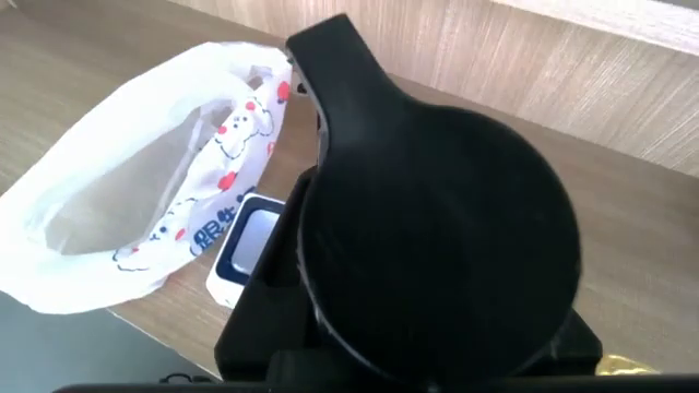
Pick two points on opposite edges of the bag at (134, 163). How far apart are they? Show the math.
Real span ≈ 18.6 cm
Opposite edges: (90, 112), (206, 247)
Span in pixels = √((206 - 90)² + (247 - 112)²) = 178 px
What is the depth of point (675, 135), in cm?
42.1
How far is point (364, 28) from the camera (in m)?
0.52
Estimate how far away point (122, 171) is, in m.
0.45
